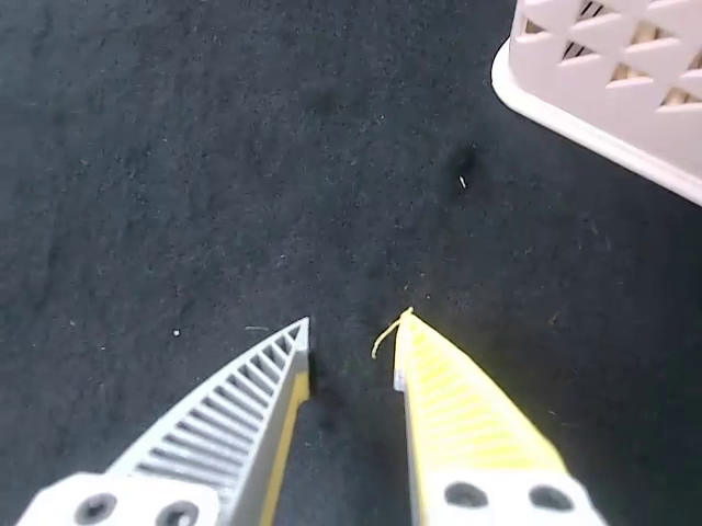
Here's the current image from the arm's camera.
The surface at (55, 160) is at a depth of 21.2 centimeters.
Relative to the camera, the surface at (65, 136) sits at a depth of 21.6 centimeters.
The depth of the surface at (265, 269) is 18.0 centimeters.
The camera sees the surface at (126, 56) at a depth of 22.5 centimeters.
